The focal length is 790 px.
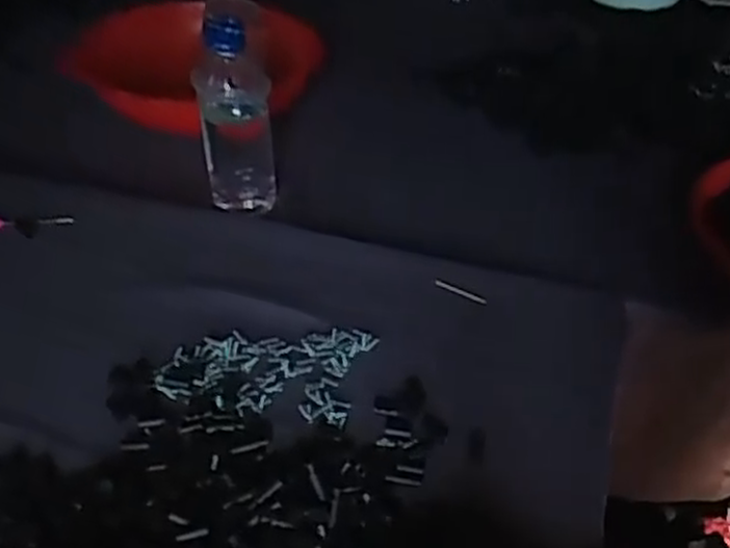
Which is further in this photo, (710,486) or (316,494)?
(710,486)

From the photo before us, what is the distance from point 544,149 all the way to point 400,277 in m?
0.31

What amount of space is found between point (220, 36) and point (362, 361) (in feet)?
0.89

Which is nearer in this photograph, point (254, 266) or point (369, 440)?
point (369, 440)

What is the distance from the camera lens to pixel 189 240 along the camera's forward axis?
66.9cm

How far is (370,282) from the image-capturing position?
0.64 m

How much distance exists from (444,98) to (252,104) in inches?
12.31

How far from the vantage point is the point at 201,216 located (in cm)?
70.1

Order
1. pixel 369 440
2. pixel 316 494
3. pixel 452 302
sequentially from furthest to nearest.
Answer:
1. pixel 452 302
2. pixel 369 440
3. pixel 316 494

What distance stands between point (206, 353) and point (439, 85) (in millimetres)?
521

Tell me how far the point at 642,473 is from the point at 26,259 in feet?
1.94

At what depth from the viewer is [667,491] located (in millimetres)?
777

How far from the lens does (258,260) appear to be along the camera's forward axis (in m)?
0.66

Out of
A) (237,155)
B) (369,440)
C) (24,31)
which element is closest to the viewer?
(369,440)

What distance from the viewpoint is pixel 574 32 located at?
1.07m

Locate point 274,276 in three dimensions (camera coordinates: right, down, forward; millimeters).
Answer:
(-71, 3, 643)

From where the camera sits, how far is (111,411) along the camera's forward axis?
21.21 inches

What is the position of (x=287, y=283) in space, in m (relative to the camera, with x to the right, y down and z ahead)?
(-0.059, 0.009, 0.635)

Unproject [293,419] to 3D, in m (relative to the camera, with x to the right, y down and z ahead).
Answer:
(-0.047, 0.099, 0.535)

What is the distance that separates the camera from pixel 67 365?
0.57 meters

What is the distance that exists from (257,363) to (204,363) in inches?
1.44

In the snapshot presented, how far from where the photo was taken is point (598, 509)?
0.48m
